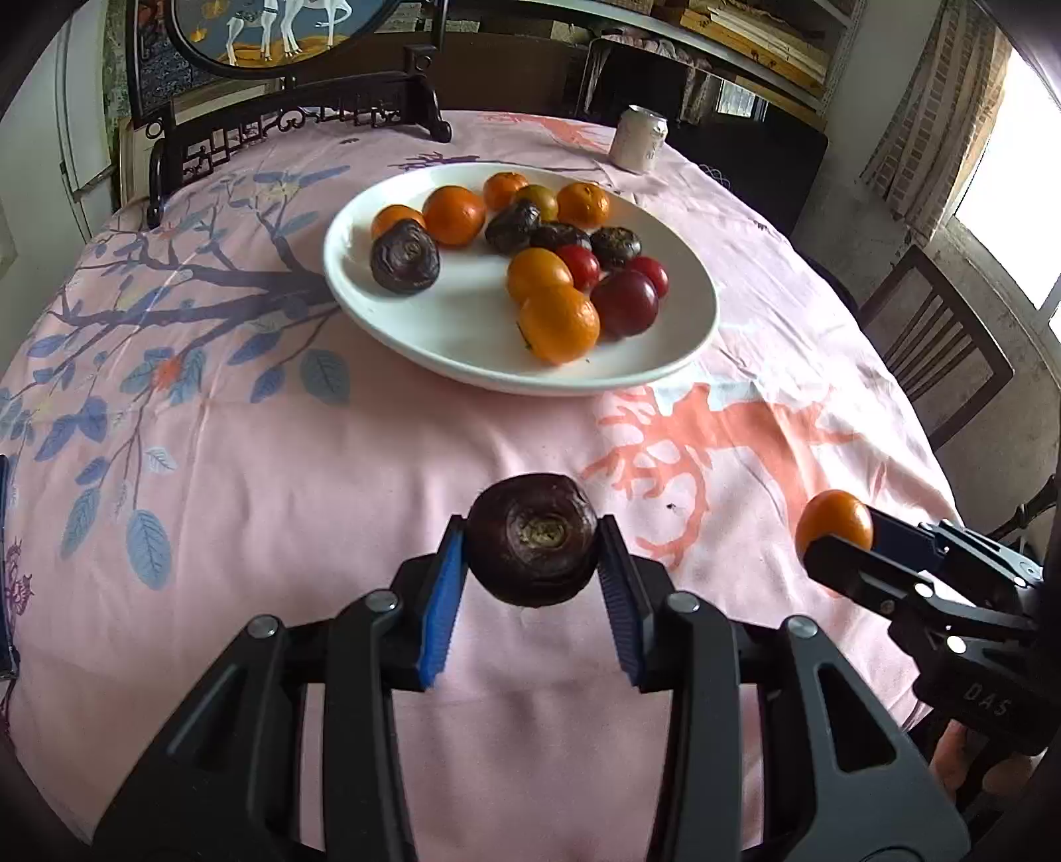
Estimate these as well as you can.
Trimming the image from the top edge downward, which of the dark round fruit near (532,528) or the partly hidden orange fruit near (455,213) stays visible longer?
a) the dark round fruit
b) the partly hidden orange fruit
a) the dark round fruit

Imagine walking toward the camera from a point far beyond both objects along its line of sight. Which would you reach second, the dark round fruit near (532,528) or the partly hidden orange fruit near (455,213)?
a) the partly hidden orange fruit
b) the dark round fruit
b) the dark round fruit

